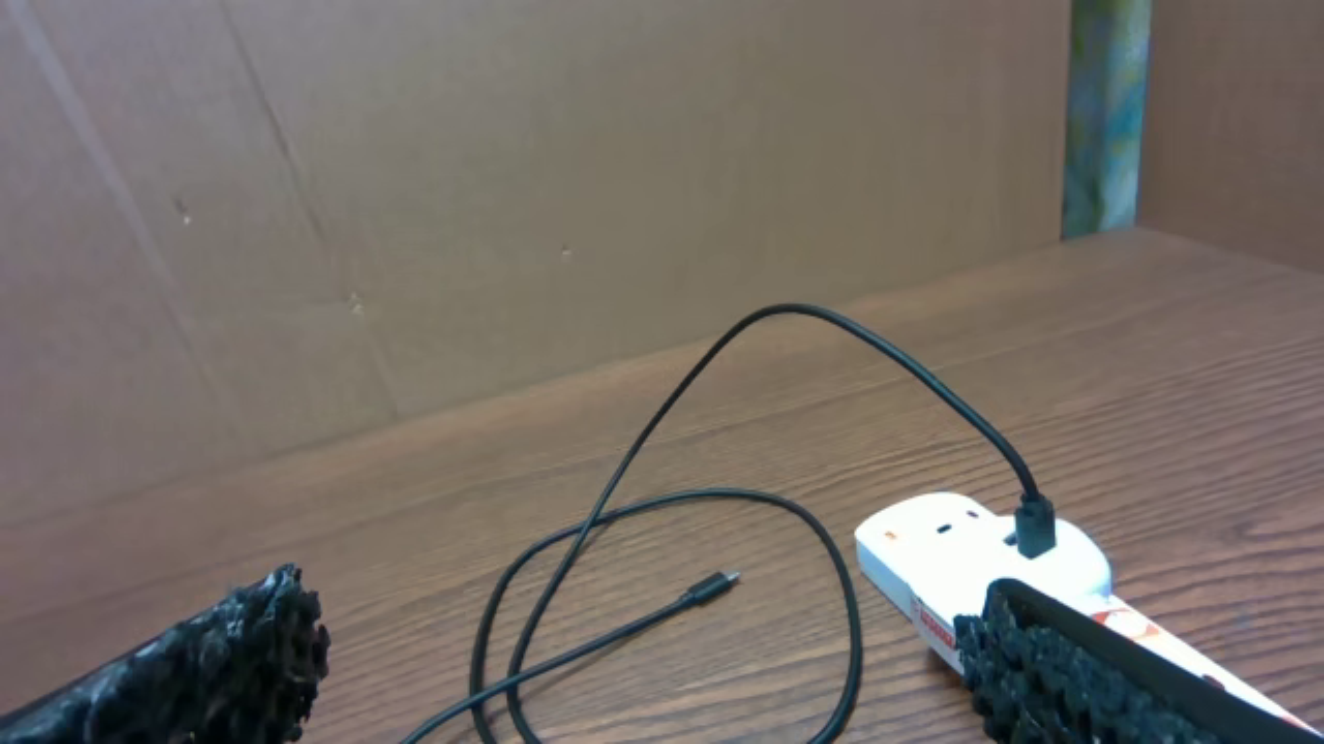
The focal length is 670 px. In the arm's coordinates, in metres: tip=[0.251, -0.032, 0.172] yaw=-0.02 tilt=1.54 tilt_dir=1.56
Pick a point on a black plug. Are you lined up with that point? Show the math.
Black plug: pixel (1037, 523)
Where the gripper would land if lowered straight down: below the picture
Offset right in the picture: about 0.118 m
Offset up in the picture: about 0.130 m
Picture right, in the arm's axes = (cos(yaw), sin(yaw)) = (cos(-0.02), sin(-0.02)) = (1.000, -0.020)
Picture up, in the arm's axes = (-sin(yaw), cos(yaw)) = (0.020, 1.000)
Move = offset right * picture right + offset up * picture up = 0.118 * (1.000, -0.020) + 0.130 * (0.020, 1.000) = (0.121, 0.128) m
Goal = tip + move = (0.251, -0.032) + (0.121, 0.128) = (0.372, 0.096) m
Distance to move = sqrt(0.121^2 + 0.128^2) = 0.176 m
Lined up (within 0.02 m)? 0.176 >= 0.02, so no
